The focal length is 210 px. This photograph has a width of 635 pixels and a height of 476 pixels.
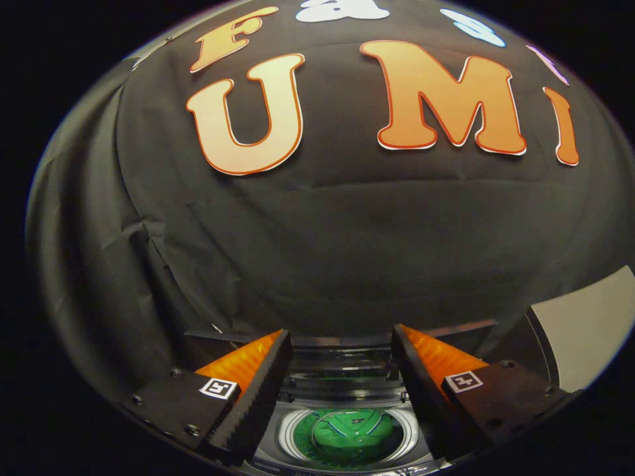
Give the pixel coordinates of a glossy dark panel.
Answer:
(340, 363)

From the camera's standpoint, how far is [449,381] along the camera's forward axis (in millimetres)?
54

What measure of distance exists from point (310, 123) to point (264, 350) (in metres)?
0.426

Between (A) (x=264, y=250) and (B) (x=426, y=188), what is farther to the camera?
(A) (x=264, y=250)

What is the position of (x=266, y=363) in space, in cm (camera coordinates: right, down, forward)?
(-3.0, 7.8, 9.5)

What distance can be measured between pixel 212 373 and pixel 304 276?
504mm

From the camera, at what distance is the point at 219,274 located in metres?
0.647

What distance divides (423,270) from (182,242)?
2.293 ft

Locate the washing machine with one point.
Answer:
[343, 396]

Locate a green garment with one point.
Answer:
(352,433)

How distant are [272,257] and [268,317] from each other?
313 millimetres

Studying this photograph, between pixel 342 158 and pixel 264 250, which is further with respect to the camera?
pixel 264 250

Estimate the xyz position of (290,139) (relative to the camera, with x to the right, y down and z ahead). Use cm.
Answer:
(-6.1, -23.1, 39.0)

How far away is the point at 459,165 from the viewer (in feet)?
1.134

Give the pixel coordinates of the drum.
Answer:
(287, 433)

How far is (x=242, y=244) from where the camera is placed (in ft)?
1.878

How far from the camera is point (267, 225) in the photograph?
520 mm

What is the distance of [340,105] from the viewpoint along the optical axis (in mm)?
335

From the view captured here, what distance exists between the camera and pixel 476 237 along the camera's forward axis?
41.5 centimetres

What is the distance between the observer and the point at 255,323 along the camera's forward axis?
0.748 metres
